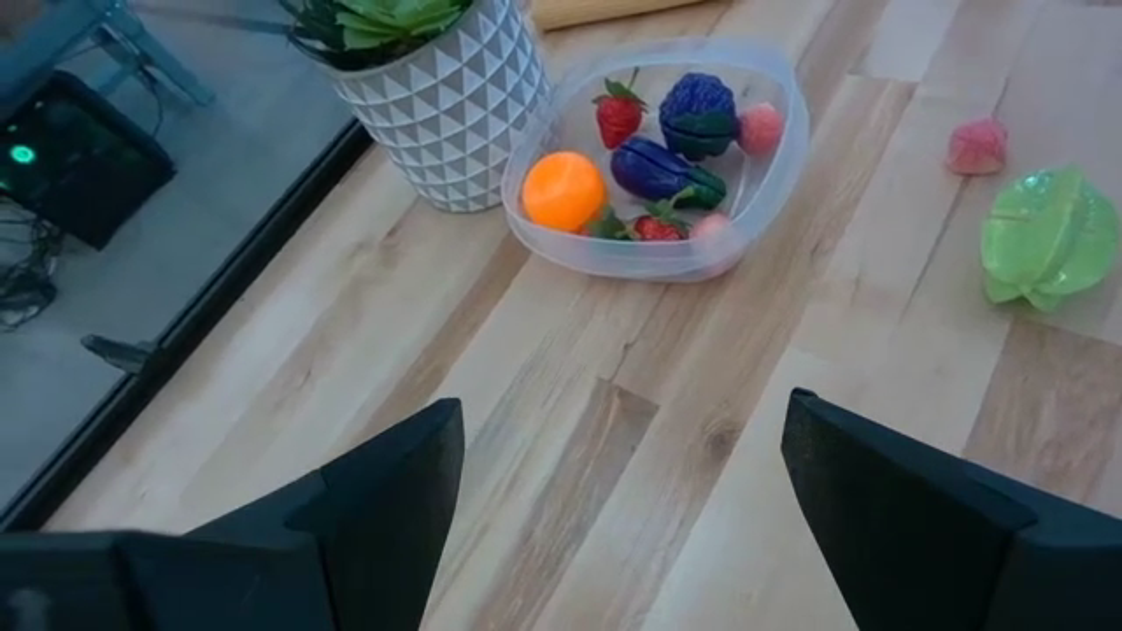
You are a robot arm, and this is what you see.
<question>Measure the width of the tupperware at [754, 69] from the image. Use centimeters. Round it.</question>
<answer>18 centimetres</answer>
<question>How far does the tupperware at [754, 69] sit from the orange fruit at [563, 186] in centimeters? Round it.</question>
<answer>13 centimetres</answer>
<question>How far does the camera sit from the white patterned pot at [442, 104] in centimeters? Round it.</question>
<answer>35 centimetres</answer>
